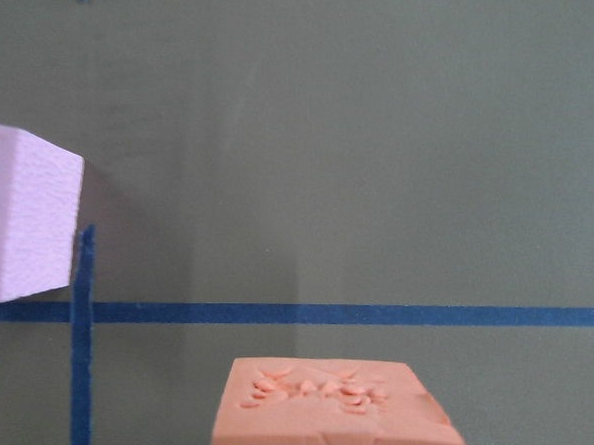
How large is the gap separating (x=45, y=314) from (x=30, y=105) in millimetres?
98

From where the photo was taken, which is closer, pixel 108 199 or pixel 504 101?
pixel 108 199

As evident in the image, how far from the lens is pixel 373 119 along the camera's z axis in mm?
231

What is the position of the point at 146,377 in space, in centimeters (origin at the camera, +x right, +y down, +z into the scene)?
(-7.1, 7.3, 21.7)

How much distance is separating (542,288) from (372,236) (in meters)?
0.092

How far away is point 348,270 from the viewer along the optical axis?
22.8 centimetres

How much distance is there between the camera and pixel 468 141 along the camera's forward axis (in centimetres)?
23.6

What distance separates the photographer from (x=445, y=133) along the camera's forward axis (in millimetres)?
235

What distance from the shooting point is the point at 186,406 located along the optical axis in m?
0.218

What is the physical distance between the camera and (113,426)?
21.5 centimetres

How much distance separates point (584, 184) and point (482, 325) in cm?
9.1

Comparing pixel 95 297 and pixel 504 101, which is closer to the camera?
pixel 95 297

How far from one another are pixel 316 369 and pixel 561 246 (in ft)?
0.528

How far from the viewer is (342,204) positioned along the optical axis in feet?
0.750

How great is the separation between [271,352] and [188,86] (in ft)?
0.441

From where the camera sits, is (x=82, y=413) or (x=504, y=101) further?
(x=504, y=101)

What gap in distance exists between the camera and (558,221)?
239mm

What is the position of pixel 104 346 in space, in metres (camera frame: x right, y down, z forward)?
(-0.090, 0.058, 0.215)

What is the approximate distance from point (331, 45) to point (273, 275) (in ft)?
0.386

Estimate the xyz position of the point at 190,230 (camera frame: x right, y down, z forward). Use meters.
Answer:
(-0.051, 0.004, 0.221)

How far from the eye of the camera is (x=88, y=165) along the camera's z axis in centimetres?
21.7
